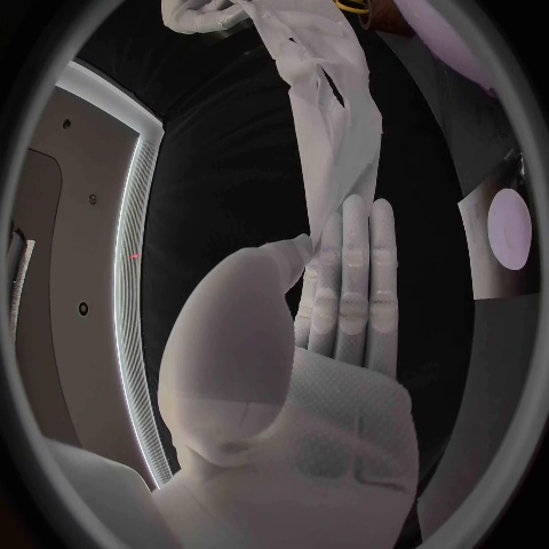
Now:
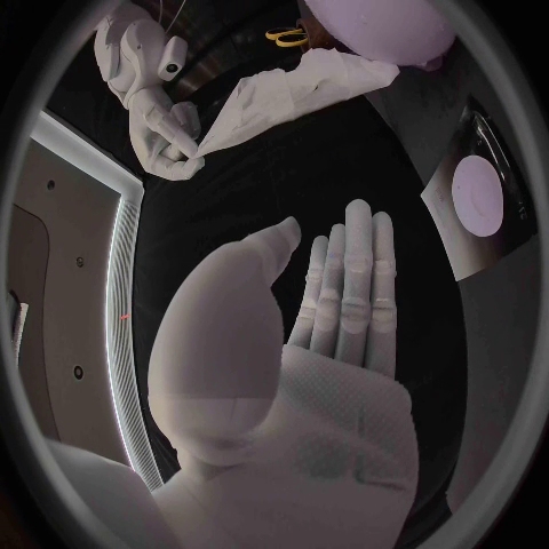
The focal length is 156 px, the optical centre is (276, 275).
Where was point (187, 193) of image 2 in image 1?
[210, 139]
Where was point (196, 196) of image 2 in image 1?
[220, 142]
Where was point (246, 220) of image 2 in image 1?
[272, 176]
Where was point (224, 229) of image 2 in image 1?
[248, 181]
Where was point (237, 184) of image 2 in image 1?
[266, 138]
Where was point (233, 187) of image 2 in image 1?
[262, 139]
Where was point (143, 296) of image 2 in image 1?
[155, 238]
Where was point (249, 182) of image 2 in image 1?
[280, 138]
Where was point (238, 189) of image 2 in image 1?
[267, 142]
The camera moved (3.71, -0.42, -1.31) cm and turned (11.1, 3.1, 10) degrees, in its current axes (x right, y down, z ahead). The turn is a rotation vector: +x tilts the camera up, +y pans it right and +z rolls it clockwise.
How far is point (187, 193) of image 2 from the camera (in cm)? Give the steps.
Same point in image 1: (210, 139)
Lens distortion: too large to triangulate
Estimated depth: about 85.2 cm
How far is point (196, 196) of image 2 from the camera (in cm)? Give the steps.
Same point in image 1: (220, 142)
Lens distortion: too large to triangulate
Estimated depth: about 81.9 cm
